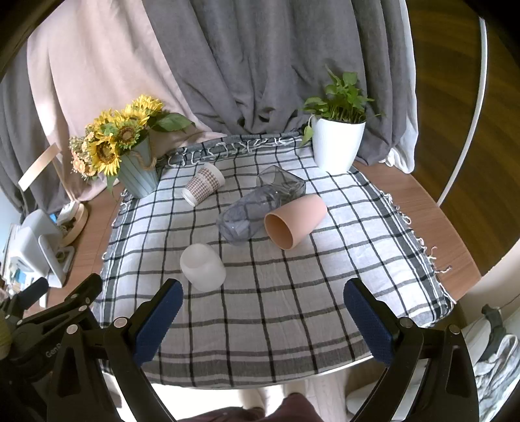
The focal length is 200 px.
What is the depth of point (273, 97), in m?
0.47
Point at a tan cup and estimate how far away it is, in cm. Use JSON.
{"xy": [291, 221], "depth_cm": 32.4}
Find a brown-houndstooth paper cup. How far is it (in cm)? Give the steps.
Location: (208, 179)
Edges: (193, 176), (211, 194)
Apparent size = sqrt((211 - 193)^2 + (194 - 176)^2) = 25 px
Real size: about 6.0 cm
Depth = focal length * real size / apparent size = 200 * 6.0 / 25 = 48.0 cm
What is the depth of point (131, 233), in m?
0.42
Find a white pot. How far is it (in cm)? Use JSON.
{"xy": [336, 141], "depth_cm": 43.2}
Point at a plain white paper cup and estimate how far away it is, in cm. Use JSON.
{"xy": [203, 267], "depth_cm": 28.6}
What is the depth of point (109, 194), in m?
0.57
